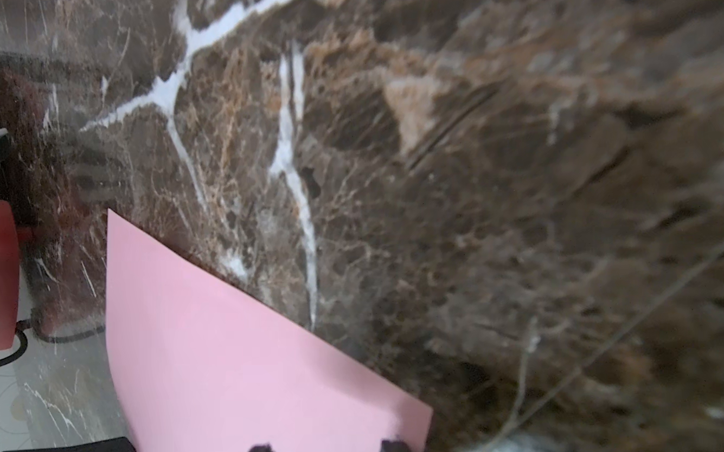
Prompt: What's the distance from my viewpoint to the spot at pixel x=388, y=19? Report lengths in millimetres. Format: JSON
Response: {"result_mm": 83}

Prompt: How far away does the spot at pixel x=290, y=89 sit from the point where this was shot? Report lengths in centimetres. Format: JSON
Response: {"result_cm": 10}

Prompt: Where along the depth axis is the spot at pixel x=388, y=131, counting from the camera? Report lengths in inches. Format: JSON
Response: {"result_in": 3}

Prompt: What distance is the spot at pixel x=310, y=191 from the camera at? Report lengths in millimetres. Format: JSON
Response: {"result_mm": 101}

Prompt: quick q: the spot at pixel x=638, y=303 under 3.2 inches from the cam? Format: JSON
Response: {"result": true}

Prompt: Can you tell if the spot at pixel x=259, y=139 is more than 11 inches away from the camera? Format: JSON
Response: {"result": false}

